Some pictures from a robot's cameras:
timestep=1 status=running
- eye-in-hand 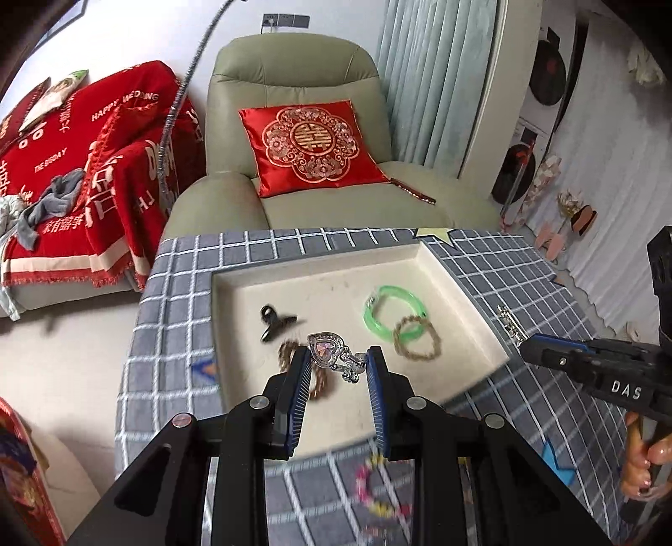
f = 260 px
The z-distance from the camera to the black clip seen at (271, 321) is 253 millimetres.
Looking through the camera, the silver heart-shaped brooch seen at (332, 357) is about 132 millimetres away.
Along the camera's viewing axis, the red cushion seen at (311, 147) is 708 millimetres out.
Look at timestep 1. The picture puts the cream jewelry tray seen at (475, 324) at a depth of 290 millimetres.
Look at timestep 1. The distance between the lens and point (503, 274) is 398 millimetres.
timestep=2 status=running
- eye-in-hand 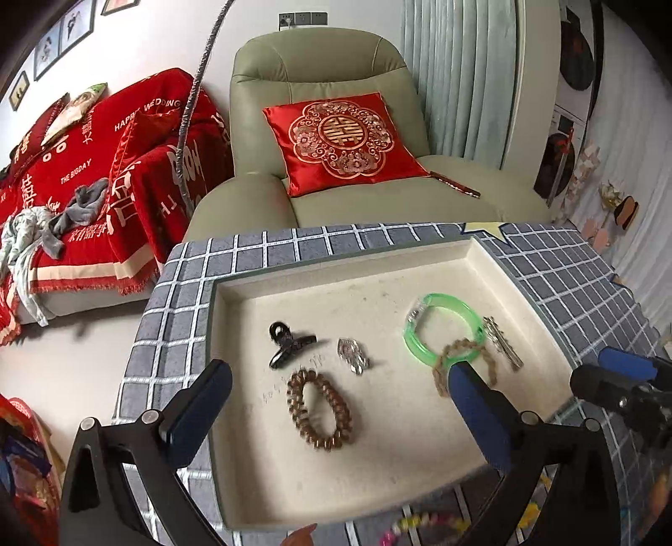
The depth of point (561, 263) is 299 millimetres.
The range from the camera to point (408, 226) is 346 millimetres.
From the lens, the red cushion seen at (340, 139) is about 655 millimetres away.
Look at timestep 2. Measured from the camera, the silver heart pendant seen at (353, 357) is 199 millimetres away.
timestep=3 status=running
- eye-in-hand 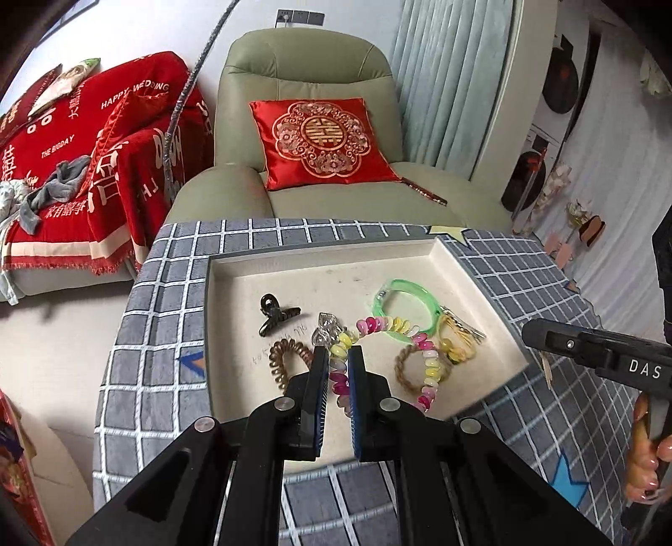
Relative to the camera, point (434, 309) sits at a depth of 267 millimetres.
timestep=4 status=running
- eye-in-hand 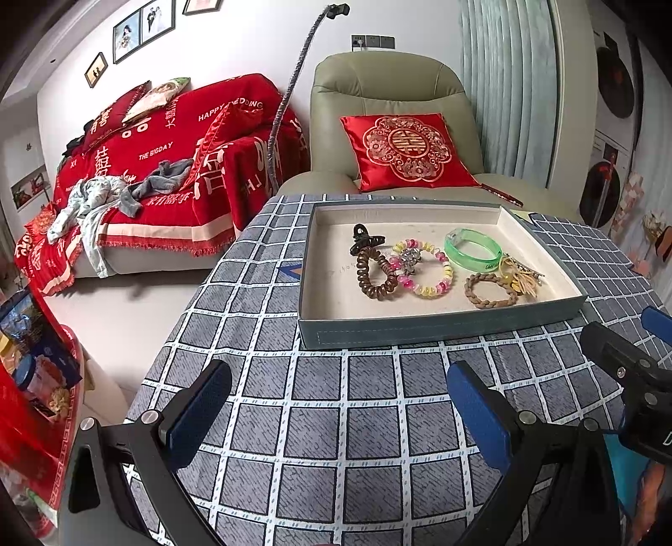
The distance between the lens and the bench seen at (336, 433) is 148 millimetres.
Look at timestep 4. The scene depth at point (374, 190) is 763 millimetres.
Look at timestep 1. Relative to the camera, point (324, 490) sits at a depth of 164 millimetres.
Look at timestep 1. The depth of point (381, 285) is 332 millimetres.
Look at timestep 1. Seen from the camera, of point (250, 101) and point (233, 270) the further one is point (250, 101).
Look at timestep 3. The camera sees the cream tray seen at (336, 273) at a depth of 298 millimetres.
